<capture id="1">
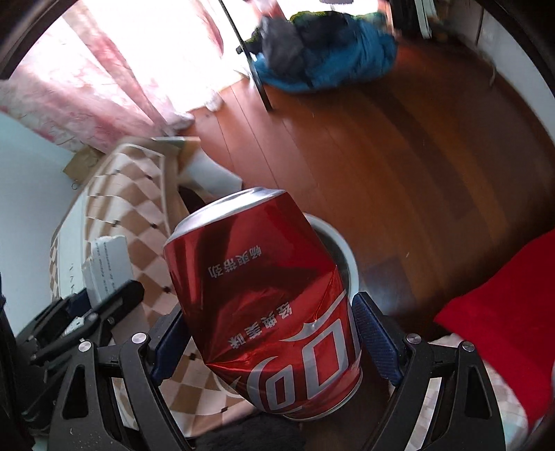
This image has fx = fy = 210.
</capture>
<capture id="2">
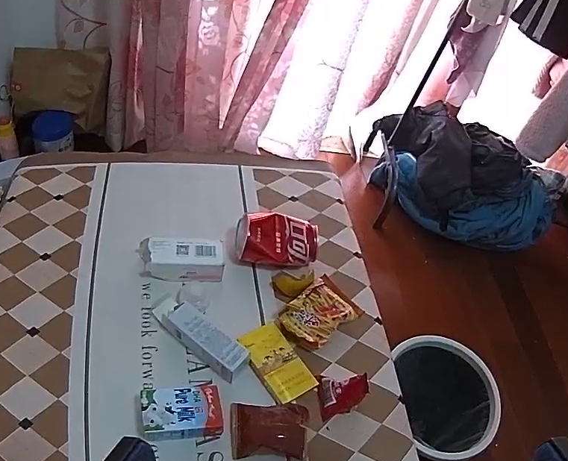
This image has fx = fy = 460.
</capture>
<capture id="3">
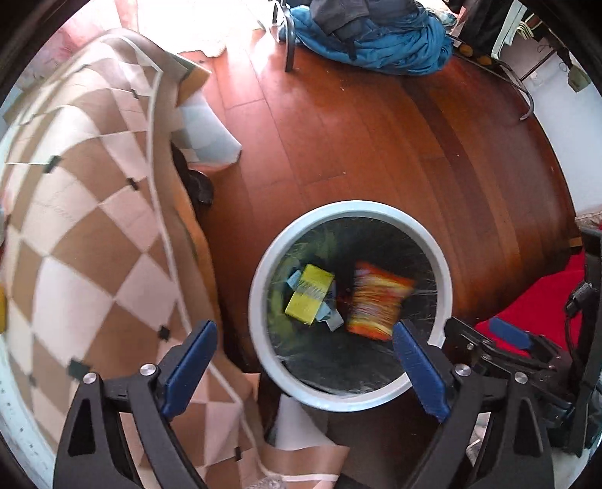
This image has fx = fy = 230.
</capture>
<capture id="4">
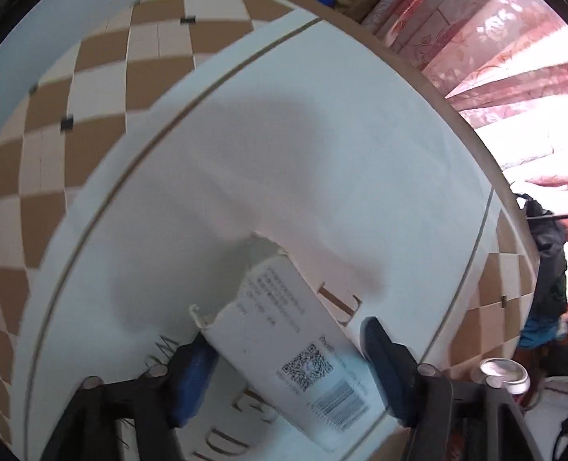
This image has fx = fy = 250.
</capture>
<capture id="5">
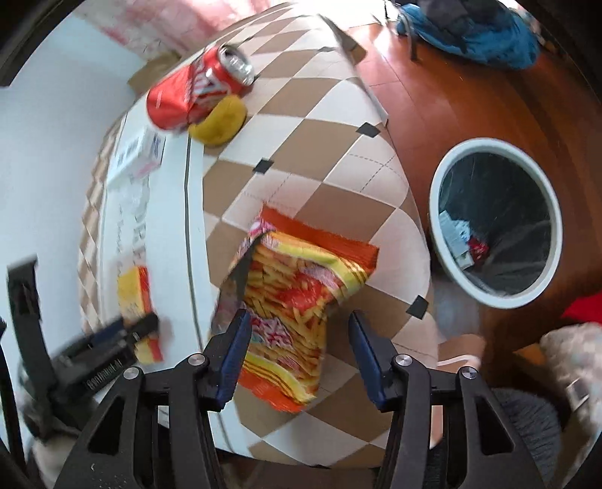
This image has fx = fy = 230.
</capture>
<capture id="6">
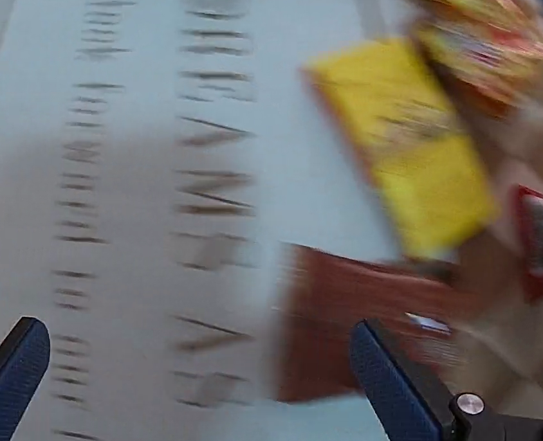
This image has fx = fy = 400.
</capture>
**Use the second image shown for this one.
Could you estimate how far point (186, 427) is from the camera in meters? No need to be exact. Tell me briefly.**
That's 0.43 m.

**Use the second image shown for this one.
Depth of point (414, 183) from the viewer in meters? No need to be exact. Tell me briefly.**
Somewhere near 1.34 m.

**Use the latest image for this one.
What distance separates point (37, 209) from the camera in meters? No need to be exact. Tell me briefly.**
It's roughly 0.15 m from the lens.

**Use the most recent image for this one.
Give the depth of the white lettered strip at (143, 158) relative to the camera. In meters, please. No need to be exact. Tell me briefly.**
0.16 m.

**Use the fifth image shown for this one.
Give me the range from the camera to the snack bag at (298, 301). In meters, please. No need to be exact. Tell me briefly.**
0.11 m.

